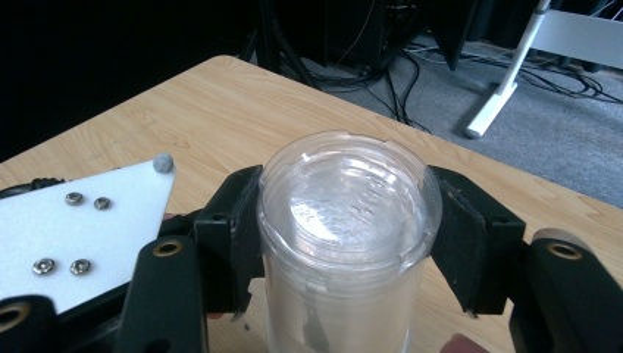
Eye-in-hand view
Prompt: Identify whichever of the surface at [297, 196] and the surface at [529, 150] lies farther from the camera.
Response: surface at [529, 150]

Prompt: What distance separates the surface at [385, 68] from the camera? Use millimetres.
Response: 1676

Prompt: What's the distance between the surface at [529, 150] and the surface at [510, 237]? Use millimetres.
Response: 1432

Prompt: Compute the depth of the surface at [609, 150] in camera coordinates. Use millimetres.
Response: 1229

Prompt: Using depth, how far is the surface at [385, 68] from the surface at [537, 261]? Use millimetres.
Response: 1749

